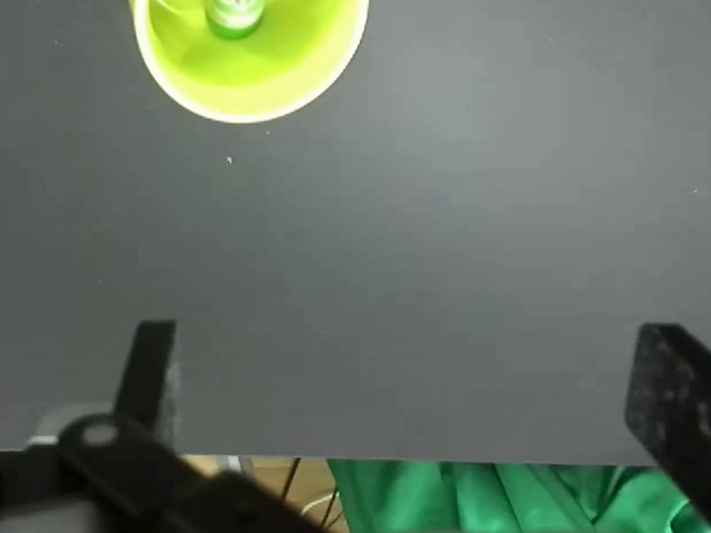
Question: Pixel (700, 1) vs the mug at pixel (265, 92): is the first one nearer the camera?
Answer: Nope.

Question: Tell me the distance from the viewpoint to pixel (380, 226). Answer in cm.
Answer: 50.4 cm.

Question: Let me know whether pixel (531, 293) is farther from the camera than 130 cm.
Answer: Nope.

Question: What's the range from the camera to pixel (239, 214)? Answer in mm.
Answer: 468 mm.

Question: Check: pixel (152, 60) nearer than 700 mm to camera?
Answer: Yep.

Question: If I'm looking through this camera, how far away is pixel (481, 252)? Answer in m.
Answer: 0.540 m.

